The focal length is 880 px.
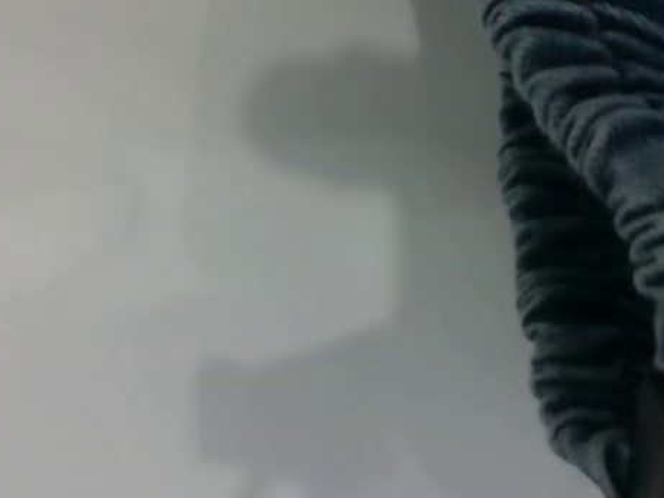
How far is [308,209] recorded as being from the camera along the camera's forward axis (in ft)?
0.70

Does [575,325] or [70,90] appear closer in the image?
[575,325]

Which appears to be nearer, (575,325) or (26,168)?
(575,325)

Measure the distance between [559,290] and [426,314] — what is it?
65 millimetres

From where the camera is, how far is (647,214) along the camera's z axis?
0.12 m

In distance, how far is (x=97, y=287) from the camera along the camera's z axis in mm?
218

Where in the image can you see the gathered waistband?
(640,174)

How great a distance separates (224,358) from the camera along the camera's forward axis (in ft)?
0.71

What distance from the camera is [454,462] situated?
0.21 m

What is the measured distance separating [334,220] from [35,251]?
72mm

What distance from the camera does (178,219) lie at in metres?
0.22

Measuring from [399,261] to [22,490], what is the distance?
10.7 cm

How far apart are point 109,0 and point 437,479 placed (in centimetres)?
13.9

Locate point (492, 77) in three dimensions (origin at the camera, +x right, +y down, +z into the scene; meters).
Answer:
(0.038, -0.041, 0.209)

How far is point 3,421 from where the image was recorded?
0.22 metres

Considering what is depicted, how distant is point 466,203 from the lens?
0.689 ft

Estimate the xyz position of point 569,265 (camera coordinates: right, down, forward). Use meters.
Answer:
(0.041, 0.003, 0.152)
